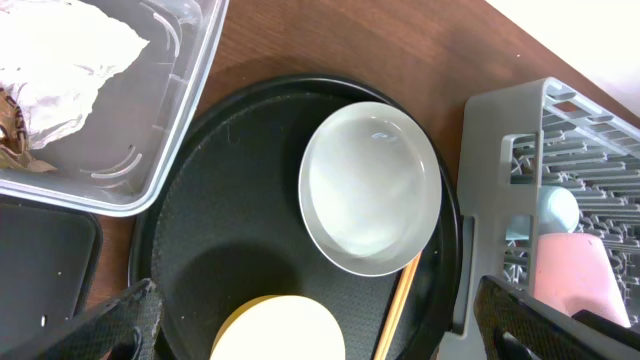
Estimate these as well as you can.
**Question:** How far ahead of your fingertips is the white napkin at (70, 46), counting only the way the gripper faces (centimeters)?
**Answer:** Around 17.0cm

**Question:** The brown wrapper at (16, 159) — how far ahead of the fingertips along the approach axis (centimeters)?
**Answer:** Around 12.2cm

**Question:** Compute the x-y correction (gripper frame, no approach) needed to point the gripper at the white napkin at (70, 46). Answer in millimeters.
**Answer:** Left by 174mm and up by 58mm

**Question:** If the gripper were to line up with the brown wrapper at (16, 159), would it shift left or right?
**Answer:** Left

